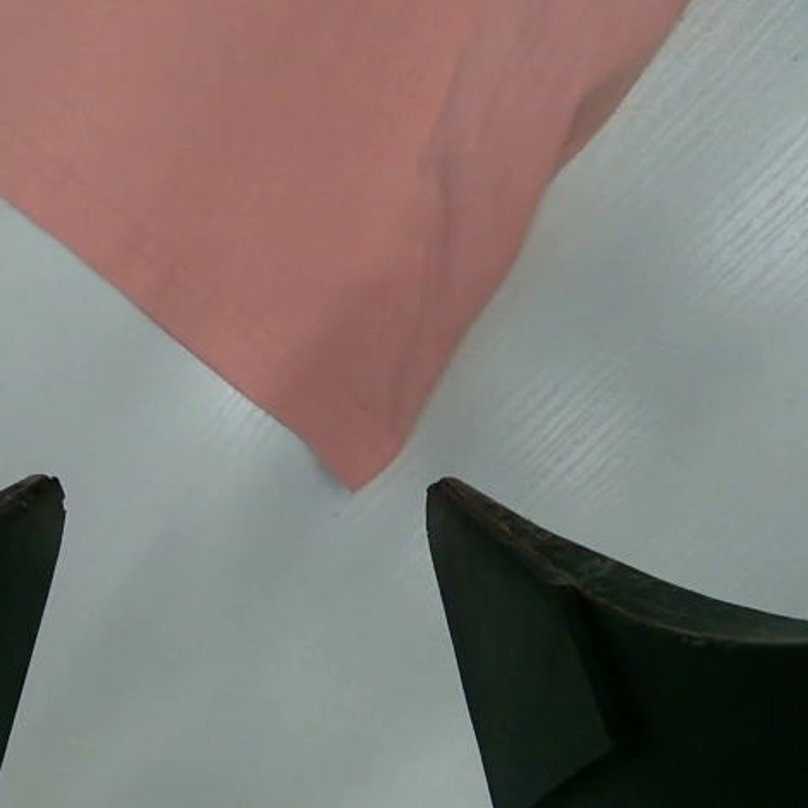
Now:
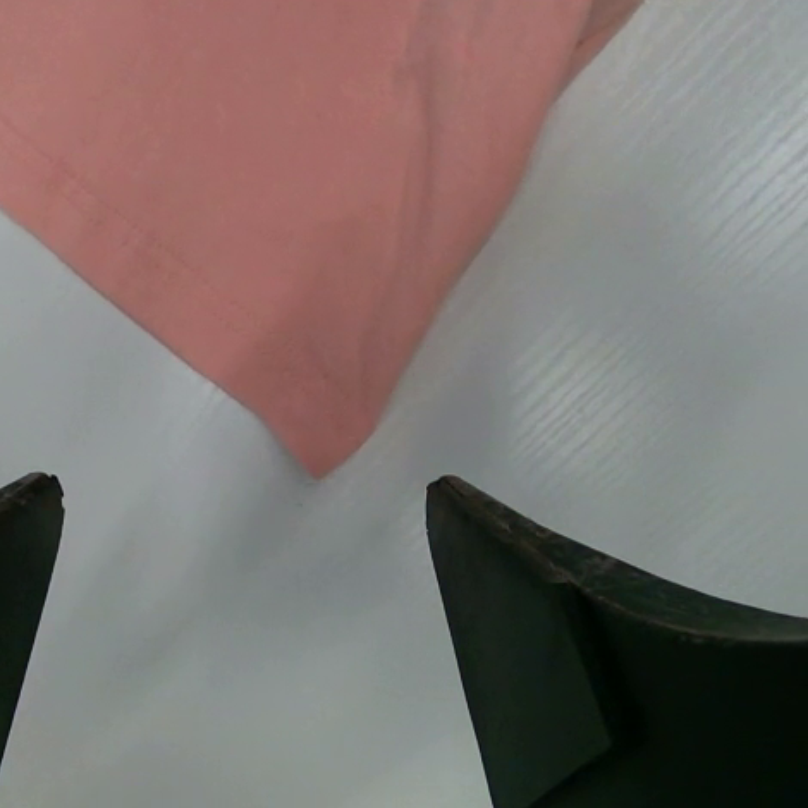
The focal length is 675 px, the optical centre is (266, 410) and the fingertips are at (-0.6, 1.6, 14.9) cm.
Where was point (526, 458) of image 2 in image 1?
[528, 475]
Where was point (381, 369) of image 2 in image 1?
[407, 398]
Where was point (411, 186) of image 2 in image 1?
[432, 250]
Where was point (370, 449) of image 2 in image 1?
[397, 466]
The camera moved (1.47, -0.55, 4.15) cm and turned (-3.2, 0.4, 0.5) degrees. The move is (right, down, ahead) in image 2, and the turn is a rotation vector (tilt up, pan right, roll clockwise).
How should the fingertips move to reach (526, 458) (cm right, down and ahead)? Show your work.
In image 1: (528, 475)
Lens distortion: small
Without the rotation = (528, 475) rotated by (3.2, -0.4, -0.5) degrees = (522, 435)
Parallax in y = 435 - 458 = -23 px
Pixels from centre = 435 - 410 = 25 px
Depth = (focal length × move down - pixels from centre × move ahead) / parallax = (675 × (-0.55) - 25 × 4.15) / (-23) = (-371.25 - 103.75) / (-23) = -475 / (-23) = 20.7 cm
Right of the camera = (x - centre x) × depth / focal length = (526 - 266) × 20.7 / 675 = 8.0 cm
Down from the camera = (y - centre y) × depth / focal length = (458 - 410) × 20.7 / 675 = 1.5 cm
From the fingertips = (right, down, depth) - fingertips = (8.0, 1.5, 20.7) - (-0.6, 1.6, 14.9) = (8.6, -0.1, 5.8) cm
Would closing now pinch that exact spot? no
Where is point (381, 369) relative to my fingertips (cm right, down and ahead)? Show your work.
In image 1: (407, 398)
Lens distortion: small
Without the rotation = (407, 398) rotated by (3.2, -0.4, -0.5) degrees = (402, 359)
Parallax in x = 402 - 381 = 21 px
Pixels from centre = 402 - 266 = 136 px
Depth = (focal length × move right - pixels from centre × move ahead) / parallax = (675 × 1.47 - 136 × 4.15) / 21 = (992.25 - 564.4) / 21 = 427.85 / 21 = 20.4 cm
Right of the camera = (x - centre x) × depth / focal length = (381 - 266) × 20.4 / 675 = 3.5 cm
Down from the camera = (y - centre y) × depth / focal length = (369 - 410) × 20.4 / 675 = -1.2 cm
From the fingertips = (right, down, depth) - fingertips = (3.5, -1.2, 20.4) - (-0.6, 1.6, 14.9) = (4.1, -2.8, 5.5) cm
Would closing now pinch that exact spot? no
